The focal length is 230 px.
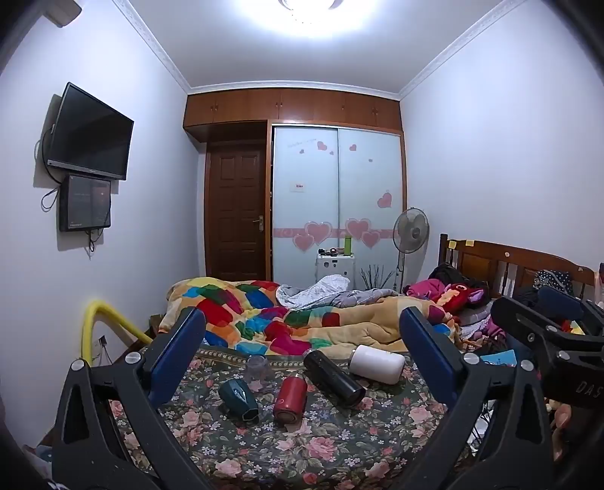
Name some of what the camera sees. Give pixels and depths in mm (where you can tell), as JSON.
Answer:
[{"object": "black flask", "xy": [333, 377], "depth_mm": 464}, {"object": "floral bedspread", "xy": [286, 448]}, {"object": "dark green cup", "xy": [237, 399], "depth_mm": 387}, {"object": "white tumbler", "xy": [377, 364], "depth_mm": 487}, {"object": "fan", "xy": [411, 229], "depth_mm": 1923}, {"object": "clear glass", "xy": [257, 367]}]

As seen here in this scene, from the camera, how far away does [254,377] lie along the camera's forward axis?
0.477 meters

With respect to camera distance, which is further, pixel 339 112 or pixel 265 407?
pixel 339 112

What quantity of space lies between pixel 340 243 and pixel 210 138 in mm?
2114

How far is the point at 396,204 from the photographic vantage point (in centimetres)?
243.0

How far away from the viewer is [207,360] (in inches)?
26.84

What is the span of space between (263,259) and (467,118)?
107.71 inches

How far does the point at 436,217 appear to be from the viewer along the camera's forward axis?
1852mm

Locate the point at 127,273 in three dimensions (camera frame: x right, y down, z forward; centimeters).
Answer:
(-127.9, 22.5, 133.1)

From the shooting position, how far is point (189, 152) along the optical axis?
2437 millimetres

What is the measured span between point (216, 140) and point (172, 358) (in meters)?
3.214

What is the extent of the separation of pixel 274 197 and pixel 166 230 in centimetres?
116.0

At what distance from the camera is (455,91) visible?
4.178 feet

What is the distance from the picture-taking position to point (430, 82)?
157.2 centimetres

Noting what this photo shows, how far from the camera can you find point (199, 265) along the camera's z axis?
295.2 cm

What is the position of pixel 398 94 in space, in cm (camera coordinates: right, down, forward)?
(115.6, -178.5, 219.8)

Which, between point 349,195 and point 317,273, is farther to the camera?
point 349,195

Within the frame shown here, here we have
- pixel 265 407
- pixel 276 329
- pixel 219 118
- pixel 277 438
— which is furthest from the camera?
pixel 219 118
